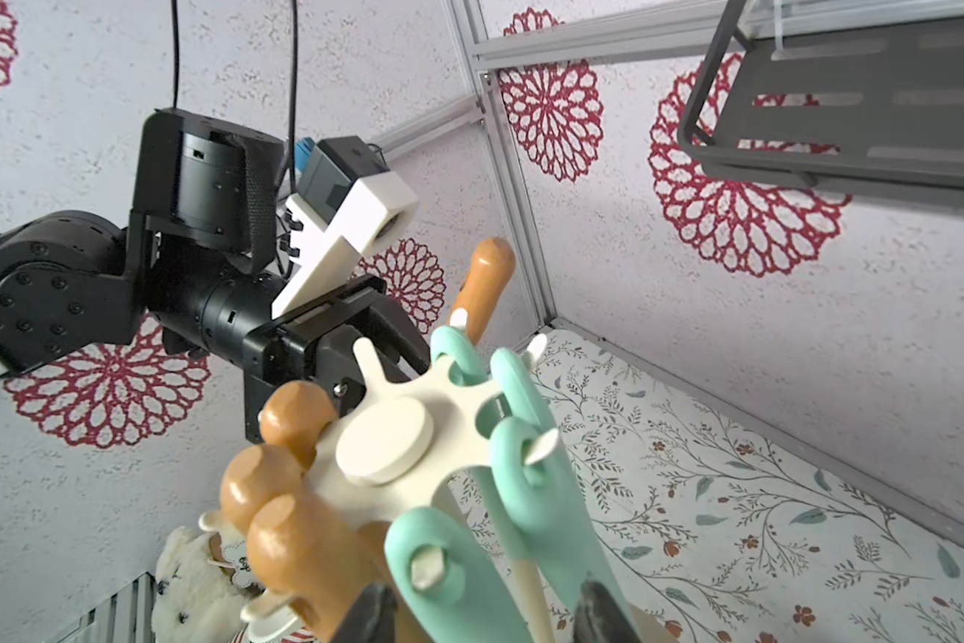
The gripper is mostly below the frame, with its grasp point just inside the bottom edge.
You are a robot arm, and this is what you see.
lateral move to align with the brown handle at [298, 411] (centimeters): left: 5.5
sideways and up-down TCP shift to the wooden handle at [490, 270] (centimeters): right: 0.2 and up: 1.7
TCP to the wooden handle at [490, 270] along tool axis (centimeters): 13.2
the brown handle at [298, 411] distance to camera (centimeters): 14.5
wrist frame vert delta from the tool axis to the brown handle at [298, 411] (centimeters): up: 0.3
